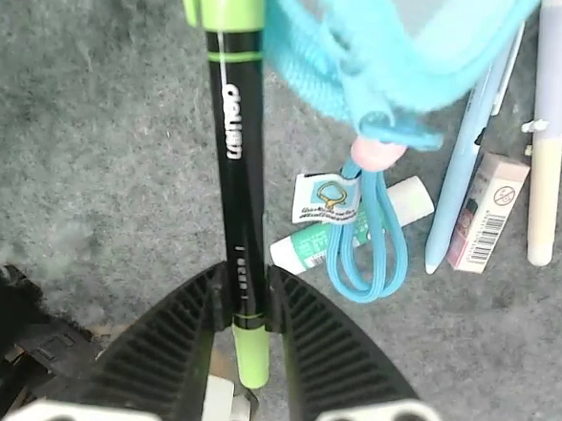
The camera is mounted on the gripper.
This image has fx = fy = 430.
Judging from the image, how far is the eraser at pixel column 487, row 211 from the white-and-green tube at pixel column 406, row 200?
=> That's roughly 4.1 cm.
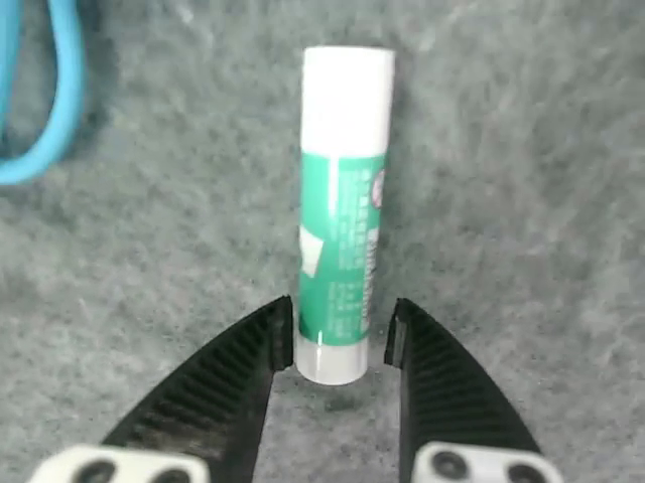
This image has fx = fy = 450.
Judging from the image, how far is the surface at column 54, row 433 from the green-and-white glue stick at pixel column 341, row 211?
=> That's roughly 11.7 cm.
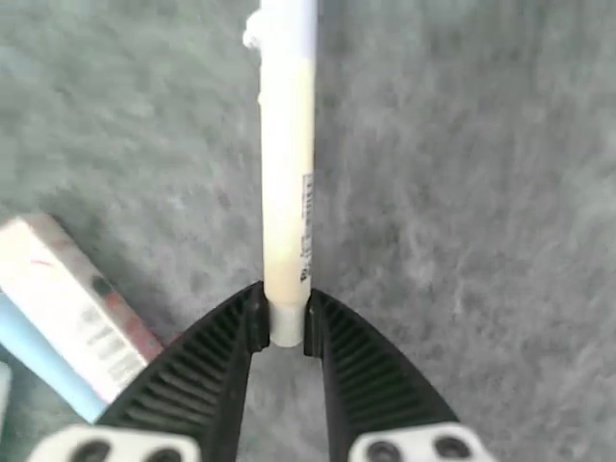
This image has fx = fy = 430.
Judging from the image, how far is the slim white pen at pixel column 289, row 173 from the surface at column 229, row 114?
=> That's roughly 3.4 cm.
